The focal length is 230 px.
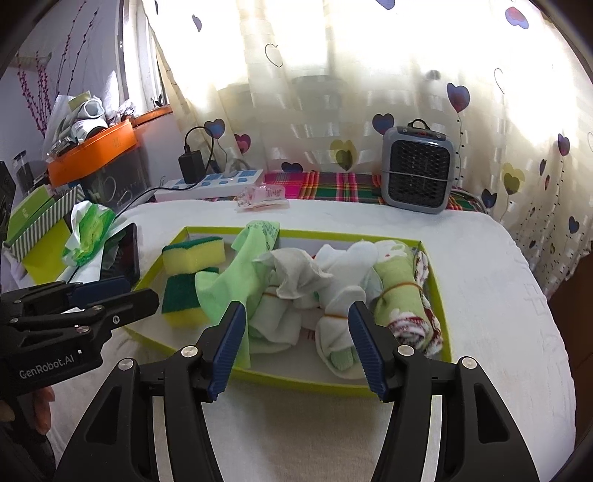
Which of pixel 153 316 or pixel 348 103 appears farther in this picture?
pixel 348 103

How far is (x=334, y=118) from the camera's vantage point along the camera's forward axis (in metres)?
0.395

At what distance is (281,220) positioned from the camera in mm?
327

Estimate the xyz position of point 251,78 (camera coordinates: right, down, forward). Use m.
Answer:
(-0.082, -0.320, 0.337)

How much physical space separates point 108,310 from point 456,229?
40.1cm

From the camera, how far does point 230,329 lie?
9.3cm

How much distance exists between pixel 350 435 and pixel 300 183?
0.431m

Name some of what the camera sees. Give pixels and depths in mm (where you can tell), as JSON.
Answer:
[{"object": "shallow yellow-green tray", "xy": [440, 297], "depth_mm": 157}, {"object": "banded green roll", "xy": [396, 293], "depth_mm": 155}, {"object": "white-covered table", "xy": [500, 333]}]

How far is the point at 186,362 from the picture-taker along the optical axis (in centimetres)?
6.8

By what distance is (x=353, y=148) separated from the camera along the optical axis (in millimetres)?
428

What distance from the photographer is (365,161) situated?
17.41 inches

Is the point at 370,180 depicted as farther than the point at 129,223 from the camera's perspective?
Yes

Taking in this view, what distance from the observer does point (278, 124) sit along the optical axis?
41.4 cm

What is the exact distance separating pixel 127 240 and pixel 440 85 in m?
0.640

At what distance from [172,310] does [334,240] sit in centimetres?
17.2

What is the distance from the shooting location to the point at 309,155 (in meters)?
0.459

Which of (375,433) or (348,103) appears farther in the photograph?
(348,103)

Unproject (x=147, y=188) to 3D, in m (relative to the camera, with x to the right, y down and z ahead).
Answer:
(-0.451, -0.185, 0.576)
